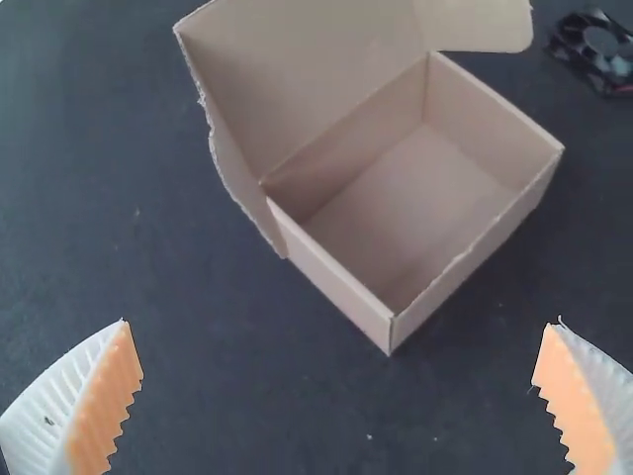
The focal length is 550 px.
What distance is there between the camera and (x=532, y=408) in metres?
0.358

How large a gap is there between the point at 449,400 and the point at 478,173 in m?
0.187

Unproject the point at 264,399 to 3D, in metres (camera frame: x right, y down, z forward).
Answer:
(-0.055, 0.109, 0.378)

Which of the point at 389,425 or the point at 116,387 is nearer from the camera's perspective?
the point at 116,387

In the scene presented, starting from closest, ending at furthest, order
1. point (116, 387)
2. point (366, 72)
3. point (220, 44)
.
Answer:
1. point (116, 387)
2. point (220, 44)
3. point (366, 72)

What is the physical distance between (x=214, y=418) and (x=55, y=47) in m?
0.518

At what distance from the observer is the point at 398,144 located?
0.454 metres

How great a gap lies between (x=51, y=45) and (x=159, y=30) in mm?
175

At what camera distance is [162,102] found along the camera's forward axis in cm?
50.3

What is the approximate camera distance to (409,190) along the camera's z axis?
0.436m

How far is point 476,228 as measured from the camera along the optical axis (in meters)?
0.419

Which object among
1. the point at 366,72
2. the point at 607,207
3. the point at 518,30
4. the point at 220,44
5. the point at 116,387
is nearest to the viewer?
the point at 116,387

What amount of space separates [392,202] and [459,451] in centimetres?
20.1

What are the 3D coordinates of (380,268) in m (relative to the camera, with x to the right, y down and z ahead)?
(0.029, 0.016, 0.410)

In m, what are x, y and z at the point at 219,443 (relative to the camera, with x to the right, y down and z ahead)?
(-0.089, 0.143, 0.365)

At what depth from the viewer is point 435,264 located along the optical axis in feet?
1.338

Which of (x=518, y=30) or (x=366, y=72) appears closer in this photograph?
(x=518, y=30)

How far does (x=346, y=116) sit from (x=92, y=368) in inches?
11.51

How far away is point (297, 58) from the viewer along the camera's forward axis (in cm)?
31.0

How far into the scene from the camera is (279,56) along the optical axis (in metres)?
0.301

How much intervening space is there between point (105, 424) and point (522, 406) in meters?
0.323

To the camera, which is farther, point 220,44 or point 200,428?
point 200,428

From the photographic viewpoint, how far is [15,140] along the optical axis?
1.671ft
